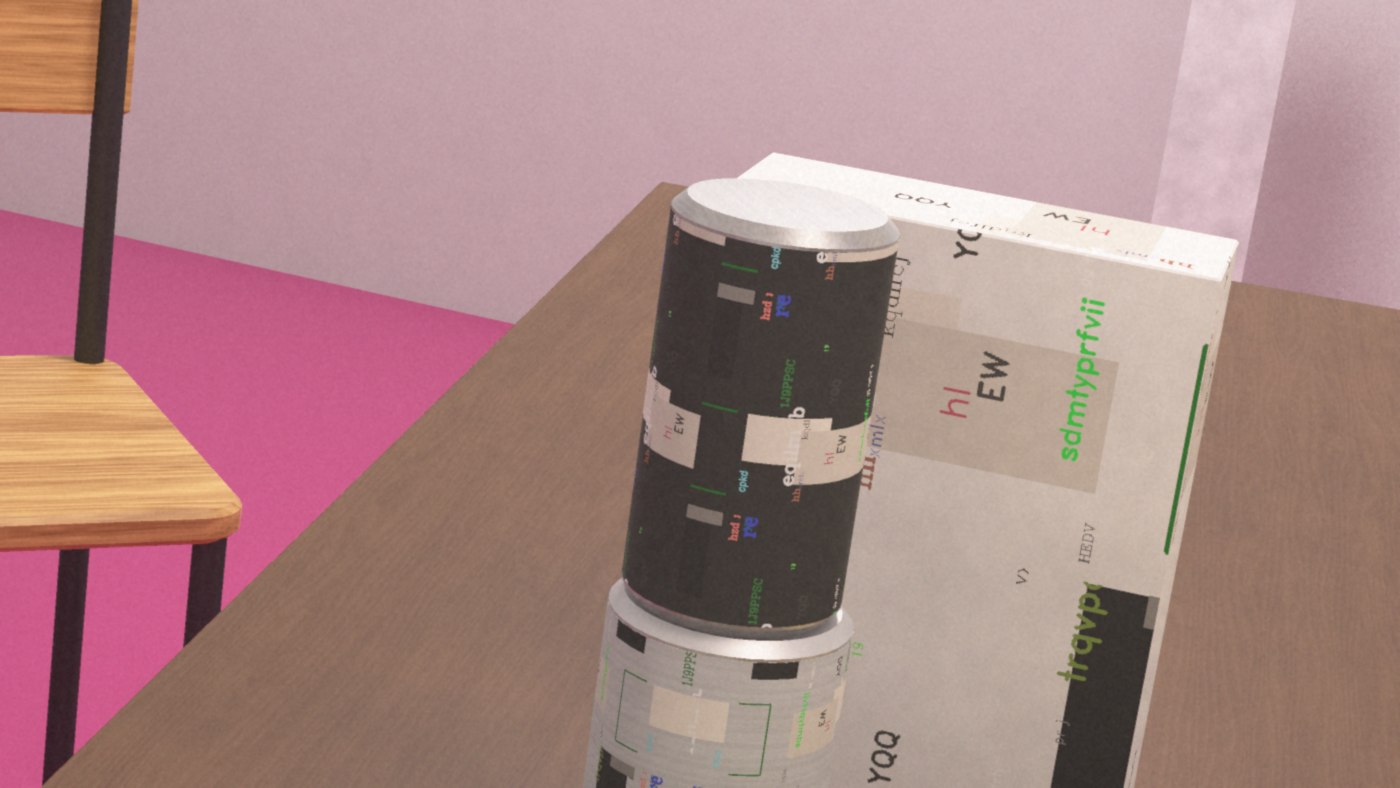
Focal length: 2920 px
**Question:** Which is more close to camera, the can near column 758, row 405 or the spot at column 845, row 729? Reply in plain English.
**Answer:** It looks like the can near column 758, row 405 is nearer.

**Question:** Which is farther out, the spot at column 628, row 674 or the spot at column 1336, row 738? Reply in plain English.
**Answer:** The more distant is the spot at column 1336, row 738.

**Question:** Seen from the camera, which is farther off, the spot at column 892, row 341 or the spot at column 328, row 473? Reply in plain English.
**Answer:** It's the spot at column 328, row 473.

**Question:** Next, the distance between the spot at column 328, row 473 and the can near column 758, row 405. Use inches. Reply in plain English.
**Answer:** I'd say 122.1 inches.

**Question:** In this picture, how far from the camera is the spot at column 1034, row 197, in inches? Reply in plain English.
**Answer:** Around 171.8 inches.

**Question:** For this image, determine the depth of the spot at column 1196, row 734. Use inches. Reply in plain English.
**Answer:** About 43.8 inches from the camera.

